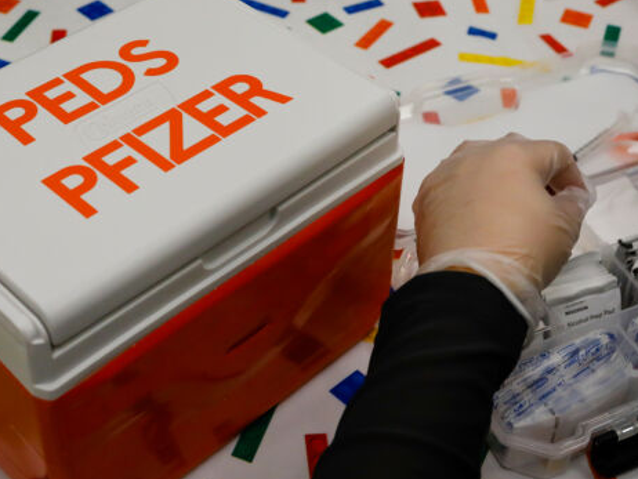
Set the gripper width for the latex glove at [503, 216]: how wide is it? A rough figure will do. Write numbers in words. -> ten centimetres
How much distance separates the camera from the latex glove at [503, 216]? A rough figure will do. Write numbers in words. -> eighty-three centimetres
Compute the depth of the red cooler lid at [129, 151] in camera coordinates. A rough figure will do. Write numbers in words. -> seventy-eight centimetres
